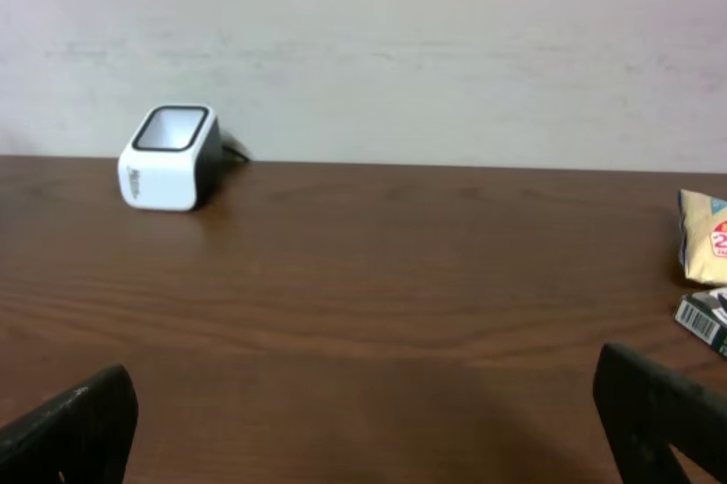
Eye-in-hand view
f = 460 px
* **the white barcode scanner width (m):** 0.116
